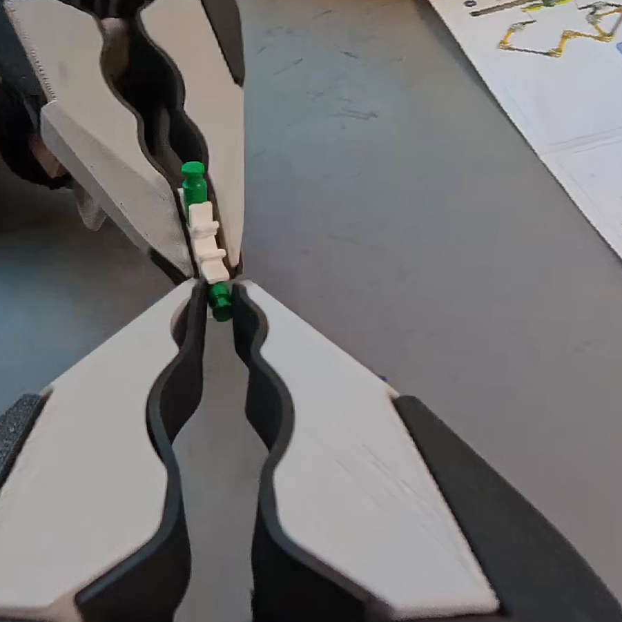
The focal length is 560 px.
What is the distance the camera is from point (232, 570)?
180 millimetres

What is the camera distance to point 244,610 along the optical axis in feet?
0.57

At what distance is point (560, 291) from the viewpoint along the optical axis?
242 mm

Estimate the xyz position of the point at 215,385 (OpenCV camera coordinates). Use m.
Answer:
(-0.040, 0.031, 0.222)

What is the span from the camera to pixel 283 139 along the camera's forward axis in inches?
12.23

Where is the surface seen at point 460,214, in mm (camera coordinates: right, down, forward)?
(64, -43, 270)

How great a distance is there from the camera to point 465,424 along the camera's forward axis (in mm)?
209

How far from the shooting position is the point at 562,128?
0.981ft

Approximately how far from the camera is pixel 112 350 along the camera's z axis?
10.2cm

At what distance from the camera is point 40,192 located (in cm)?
30.1

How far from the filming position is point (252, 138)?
1.030 ft
